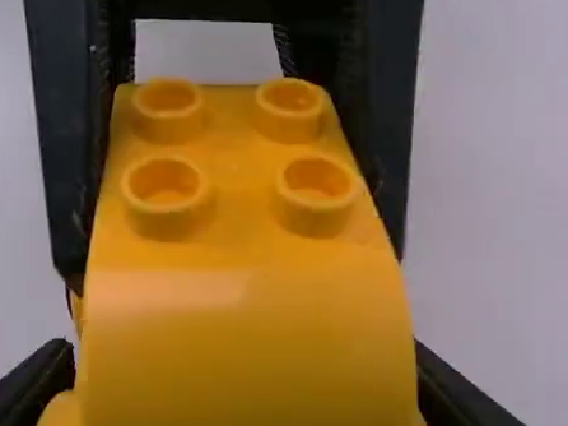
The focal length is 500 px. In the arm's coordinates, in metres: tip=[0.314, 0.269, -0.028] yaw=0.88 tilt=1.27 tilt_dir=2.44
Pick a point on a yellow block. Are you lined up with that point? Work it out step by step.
Yellow block: at (248, 348)
Going straight down, the gripper lands at: (235, 366)
Error right in the image ≈ 0.000 m
Error up in the image ≈ -0.019 m, ignoring height (the point only appears above the landing spot because of the viewpoint)
Image right, in the arm's axes = (cos(yaw), sin(yaw)) = (cos(0.88), sin(0.88)) = (0.637, 0.771)
Image up, in the arm's axes = (-sin(yaw), cos(yaw)) = (-0.771, 0.637)
Move = error right * image right + error up * image up = 0.000 * (0.637, 0.771) + (-0.019) * (-0.771, 0.637) = (0.015, -0.012) m
New position = tip + move = (0.314, 0.269) + (0.015, -0.012) = (0.329, 0.257) m
Distance to move = sqrt(0.015^2 + (-0.012)^2) = 0.019 m
Lined up (within 0.02 m)? 0.019 < 0.02, so yes
